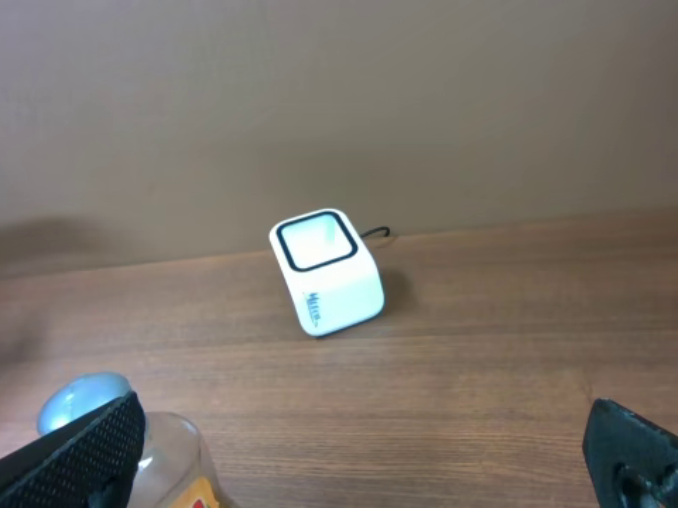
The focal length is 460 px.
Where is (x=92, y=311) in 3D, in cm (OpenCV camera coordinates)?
(-32.9, 7.7, 63.1)

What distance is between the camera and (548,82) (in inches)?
19.84

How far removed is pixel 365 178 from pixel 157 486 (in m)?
0.472

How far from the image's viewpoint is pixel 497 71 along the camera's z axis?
511 mm

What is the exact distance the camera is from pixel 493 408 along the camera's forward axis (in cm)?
32.6

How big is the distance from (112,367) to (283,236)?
0.226 m

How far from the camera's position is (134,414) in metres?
0.094

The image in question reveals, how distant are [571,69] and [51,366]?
66.6 cm

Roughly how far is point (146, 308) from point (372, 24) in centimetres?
44.6

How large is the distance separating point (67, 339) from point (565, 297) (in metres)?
0.571

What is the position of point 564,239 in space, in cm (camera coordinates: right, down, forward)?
(26.6, -1.8, 52.3)

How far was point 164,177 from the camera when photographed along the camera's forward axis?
2.213 feet

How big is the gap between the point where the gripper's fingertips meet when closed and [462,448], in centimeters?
24.2

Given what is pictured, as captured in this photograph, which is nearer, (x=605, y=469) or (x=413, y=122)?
(x=605, y=469)

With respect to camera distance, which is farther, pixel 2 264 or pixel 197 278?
pixel 2 264

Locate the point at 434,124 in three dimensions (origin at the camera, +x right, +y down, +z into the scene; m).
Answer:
(0.118, -0.159, 0.555)

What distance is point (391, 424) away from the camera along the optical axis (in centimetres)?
33.6

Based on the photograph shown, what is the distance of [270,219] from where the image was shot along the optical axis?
2.197ft

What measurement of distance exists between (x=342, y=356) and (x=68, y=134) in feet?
1.764

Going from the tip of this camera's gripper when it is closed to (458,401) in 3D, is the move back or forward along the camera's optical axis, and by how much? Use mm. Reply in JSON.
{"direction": "forward", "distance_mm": 244}

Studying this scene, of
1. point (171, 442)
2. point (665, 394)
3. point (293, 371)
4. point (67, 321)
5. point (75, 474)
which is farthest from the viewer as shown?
point (67, 321)

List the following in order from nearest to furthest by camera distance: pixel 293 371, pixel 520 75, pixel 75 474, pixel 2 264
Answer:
pixel 75 474, pixel 293 371, pixel 520 75, pixel 2 264

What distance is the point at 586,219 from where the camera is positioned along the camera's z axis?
1.815ft

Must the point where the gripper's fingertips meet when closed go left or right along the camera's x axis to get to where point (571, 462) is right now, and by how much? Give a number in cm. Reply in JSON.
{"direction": "right", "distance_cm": 13.8}

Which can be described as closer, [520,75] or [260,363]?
[260,363]

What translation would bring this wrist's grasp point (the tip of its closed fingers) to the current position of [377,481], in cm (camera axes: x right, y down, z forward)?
(2.0, 11.3, 20.0)

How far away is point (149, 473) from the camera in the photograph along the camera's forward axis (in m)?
0.193
